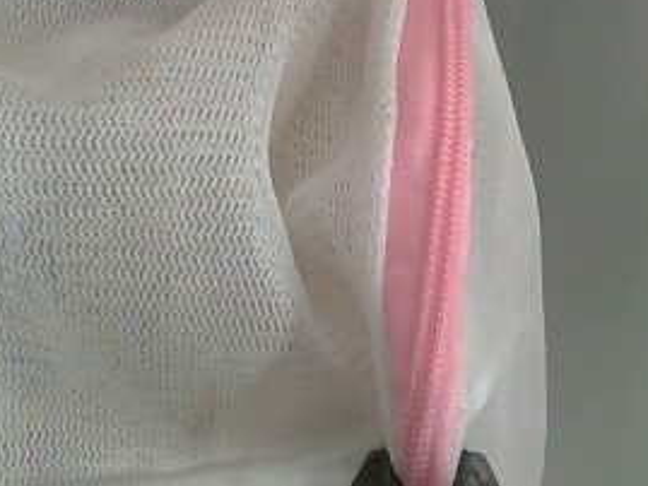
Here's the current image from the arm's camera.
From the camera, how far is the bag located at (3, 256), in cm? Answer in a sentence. The bag located at (3, 256) lies at roughly 15.4 cm from the camera.
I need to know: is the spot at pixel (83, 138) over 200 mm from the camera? No
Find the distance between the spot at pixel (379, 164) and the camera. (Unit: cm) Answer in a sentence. Along the camera's viewing axis, the spot at pixel (379, 164) is 12.8 cm out.
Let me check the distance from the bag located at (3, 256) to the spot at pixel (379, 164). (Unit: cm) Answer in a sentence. From the bag located at (3, 256) to the spot at pixel (379, 164) it is 6.5 cm.
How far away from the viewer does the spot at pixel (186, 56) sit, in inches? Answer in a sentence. From where the picture was taken, the spot at pixel (186, 56) is about 6.0 in away.
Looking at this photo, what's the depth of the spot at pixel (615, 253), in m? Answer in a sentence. Seen from the camera, the spot at pixel (615, 253) lies at a depth of 0.331 m.
